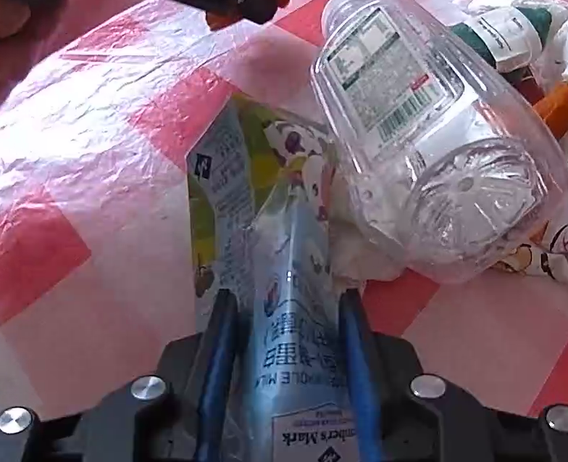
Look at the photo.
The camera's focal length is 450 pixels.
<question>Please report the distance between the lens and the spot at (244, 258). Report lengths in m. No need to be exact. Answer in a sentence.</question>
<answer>Looking through the camera, the spot at (244, 258) is about 0.13 meters away.</answer>
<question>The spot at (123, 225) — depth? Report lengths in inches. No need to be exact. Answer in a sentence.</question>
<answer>In this image, the depth of the spot at (123, 225) is roughly 7 inches.</answer>
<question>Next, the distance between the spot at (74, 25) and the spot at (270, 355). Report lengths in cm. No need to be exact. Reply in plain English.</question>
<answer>Straight-line distance, the spot at (74, 25) to the spot at (270, 355): 28 centimeters.</answer>
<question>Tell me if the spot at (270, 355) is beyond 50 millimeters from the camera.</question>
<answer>yes</answer>
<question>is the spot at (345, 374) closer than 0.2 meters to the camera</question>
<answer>yes</answer>
